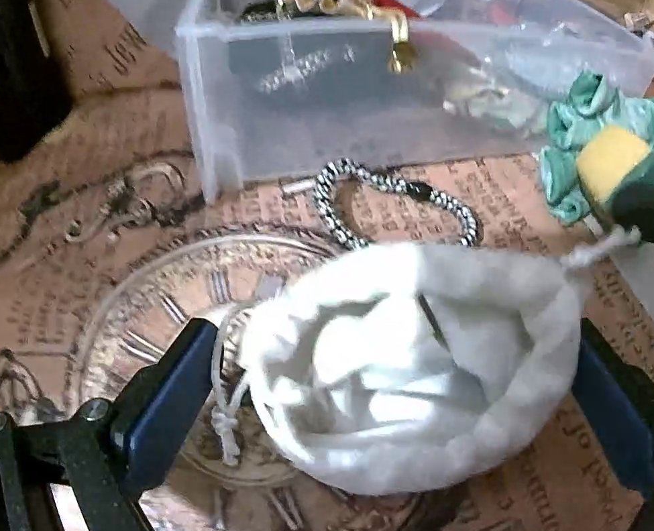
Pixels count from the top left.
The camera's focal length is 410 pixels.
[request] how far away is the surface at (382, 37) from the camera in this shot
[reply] 12.9 centimetres
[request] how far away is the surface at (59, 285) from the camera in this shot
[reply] 14.5 centimetres
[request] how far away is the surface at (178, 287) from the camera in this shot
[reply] 14.8 centimetres
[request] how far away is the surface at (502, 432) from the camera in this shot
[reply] 8.5 centimetres
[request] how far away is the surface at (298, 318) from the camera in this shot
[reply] 10.6 centimetres
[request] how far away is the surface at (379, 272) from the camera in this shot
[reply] 10.3 centimetres
